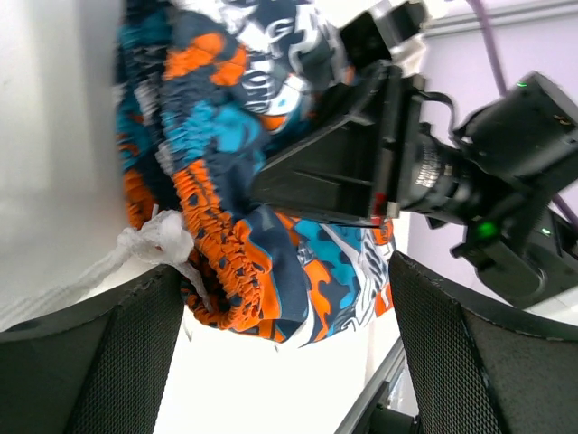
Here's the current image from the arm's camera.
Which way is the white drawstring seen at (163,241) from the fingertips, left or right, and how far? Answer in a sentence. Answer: The off-center distance of the white drawstring seen at (163,241) from the gripper centerline is 5 centimetres left.
